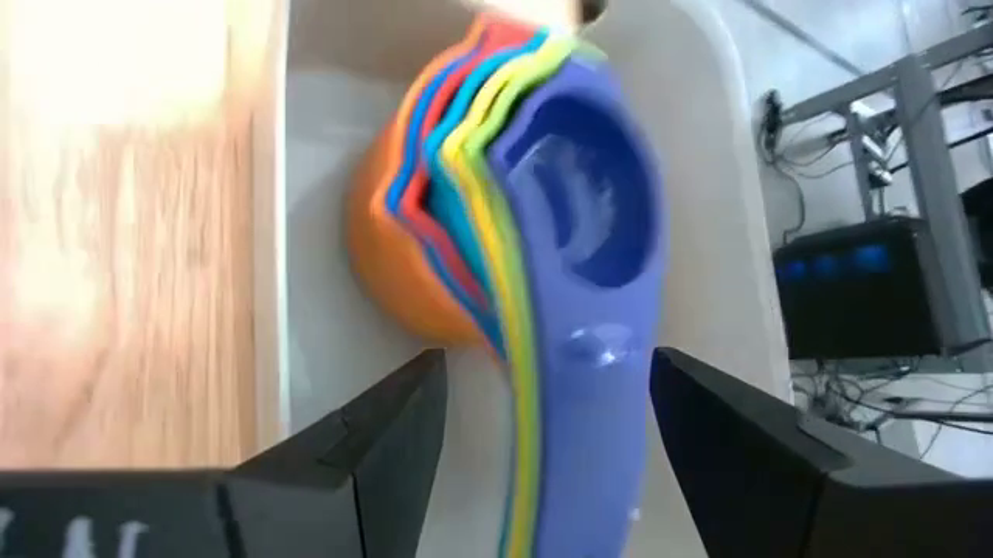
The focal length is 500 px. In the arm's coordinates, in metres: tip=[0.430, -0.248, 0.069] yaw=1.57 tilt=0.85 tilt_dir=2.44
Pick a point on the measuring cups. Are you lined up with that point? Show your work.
Measuring cups: at (512, 233)
Spot straight below the gripper: (546, 368)
Gap right in the picture ≈ -0.016 m
Gap up in the picture ≈ 0.025 m
Picture right, in the arm's axes = (cos(yaw), sin(yaw)) = (cos(1.57), sin(1.57)) = (0.001, 1.000)
Picture up, in the arm's axes = (-sin(yaw), cos(yaw)) = (-1.000, 0.001)
Move = gap right × picture right + gap up × picture up = -0.016 × (0.001, 1.000) + 0.025 × (-1.000, 0.001) = (-0.025, -0.016) m
Goal = tip + move = (0.430, -0.248) + (-0.025, -0.016) = (0.405, -0.264) m
Length of the move = √((-0.025)² + (-0.016)²) = 0.030 m
Lined up (within 0.02 m)? 0.030 ≥ 0.02, so no
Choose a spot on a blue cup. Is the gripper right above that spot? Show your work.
Blue cup: at (590, 185)
Spot straight below the gripper: (546, 368)
Gap right in the picture ≈ 0.006 m
Gap up in the picture ≈ 0.041 m
Picture right, in the arm's axes = (cos(yaw), sin(yaw)) = (cos(1.57), sin(1.57)) = (0.001, 1.000)
Picture up, in the arm's axes = (-sin(yaw), cos(yaw)) = (-1.000, 0.001)
Move = gap right × picture right + gap up × picture up = 0.006 × (0.001, 1.000) + 0.041 × (-1.000, 0.001) = (-0.041, 0.006) m
Goal = tip + move = (0.430, -0.248) + (-0.041, 0.006) = (0.389, -0.242) m
Length of the move = √((-0.041)² + 0.006²) = 0.041 m
Lined up (within 0.02 m)? 0.041 ≥ 0.02, so no
